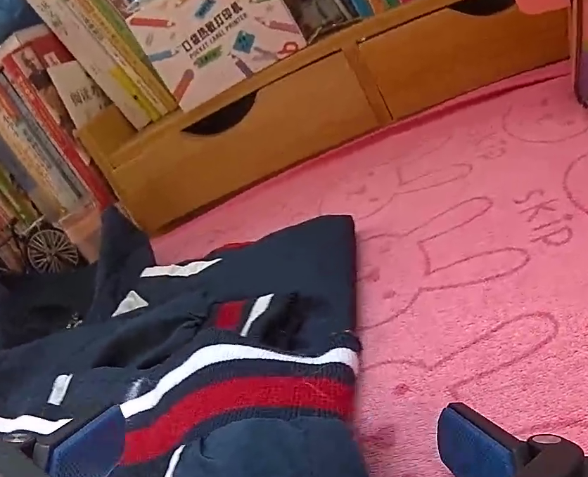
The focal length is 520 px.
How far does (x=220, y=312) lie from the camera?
0.246 m

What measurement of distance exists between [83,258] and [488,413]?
471 millimetres

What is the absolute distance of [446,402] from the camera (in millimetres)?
172

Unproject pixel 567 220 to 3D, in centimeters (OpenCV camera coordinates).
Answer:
(12.4, -1.0, 21.8)

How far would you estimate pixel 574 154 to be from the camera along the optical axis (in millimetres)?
256

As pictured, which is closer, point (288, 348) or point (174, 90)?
point (288, 348)

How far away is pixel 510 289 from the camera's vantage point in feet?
0.661

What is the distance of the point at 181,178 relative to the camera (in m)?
0.448

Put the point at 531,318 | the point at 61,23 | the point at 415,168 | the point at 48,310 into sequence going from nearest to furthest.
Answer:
the point at 531,318 → the point at 415,168 → the point at 48,310 → the point at 61,23

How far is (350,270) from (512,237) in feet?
0.258

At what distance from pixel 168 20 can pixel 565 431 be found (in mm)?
377

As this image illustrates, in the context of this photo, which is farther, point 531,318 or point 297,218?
point 297,218

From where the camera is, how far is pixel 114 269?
0.343m

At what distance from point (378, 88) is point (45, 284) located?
1.045 ft

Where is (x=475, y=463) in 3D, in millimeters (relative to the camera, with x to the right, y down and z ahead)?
(42, 51, 109)

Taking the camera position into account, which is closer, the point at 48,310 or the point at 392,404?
the point at 392,404

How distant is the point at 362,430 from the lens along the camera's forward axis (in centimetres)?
18.0

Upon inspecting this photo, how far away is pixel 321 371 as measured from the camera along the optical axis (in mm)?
185

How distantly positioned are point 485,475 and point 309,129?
0.342 metres

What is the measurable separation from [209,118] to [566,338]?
33.1 cm

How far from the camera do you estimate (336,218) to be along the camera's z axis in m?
0.294

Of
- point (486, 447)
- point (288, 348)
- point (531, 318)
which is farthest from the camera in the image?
point (288, 348)

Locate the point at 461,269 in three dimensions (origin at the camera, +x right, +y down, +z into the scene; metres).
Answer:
(0.075, 0.013, 0.228)
